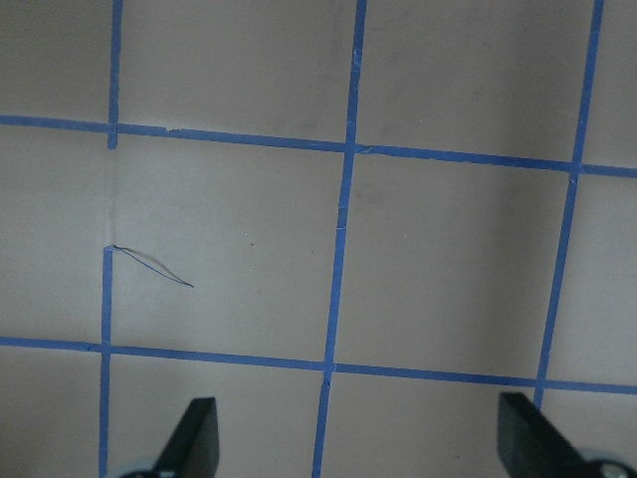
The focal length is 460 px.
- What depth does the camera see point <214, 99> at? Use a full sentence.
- The z-distance from the camera to point <214, 99> is 47.6 centimeters.
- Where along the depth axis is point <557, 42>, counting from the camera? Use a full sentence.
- The z-distance from the camera to point <557, 42> is 46.9 centimeters.
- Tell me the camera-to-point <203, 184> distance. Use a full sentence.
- Point <203, 184> sits 48.8 centimeters from the camera.
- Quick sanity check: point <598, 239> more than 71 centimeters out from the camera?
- no
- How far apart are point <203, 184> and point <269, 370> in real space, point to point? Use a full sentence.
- The straight-line distance between point <203, 184> and point <269, 370> is 21.7 centimeters.
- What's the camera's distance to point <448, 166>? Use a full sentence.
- In camera coordinates, point <448, 166> has a depth of 48.7 centimeters.
